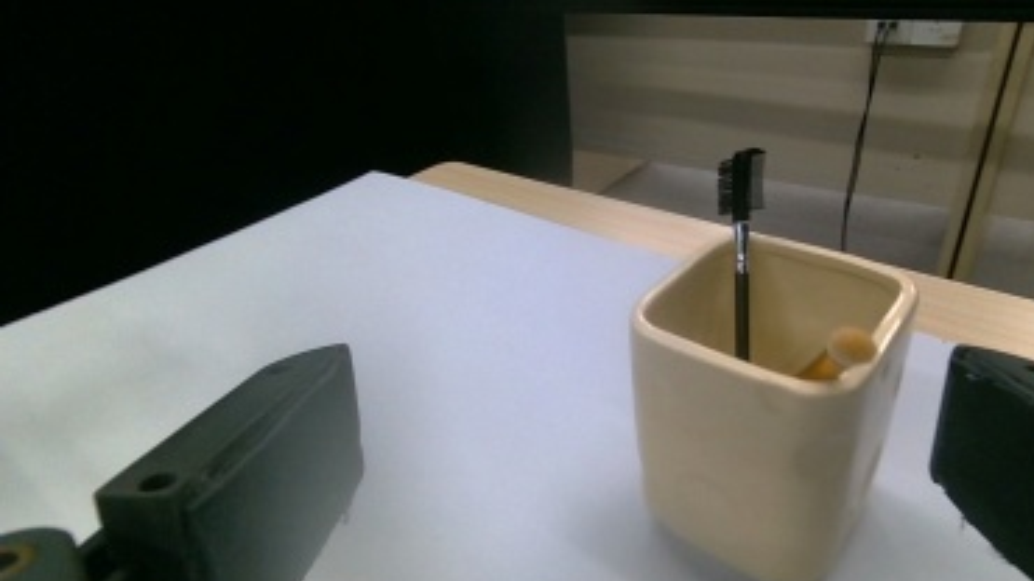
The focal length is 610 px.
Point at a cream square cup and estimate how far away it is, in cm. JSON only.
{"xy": [758, 439], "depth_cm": 19.1}
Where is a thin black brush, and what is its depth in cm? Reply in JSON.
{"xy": [739, 177], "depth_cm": 24.3}
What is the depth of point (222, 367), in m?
0.404
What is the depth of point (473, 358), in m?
0.383
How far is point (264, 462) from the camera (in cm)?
6.7
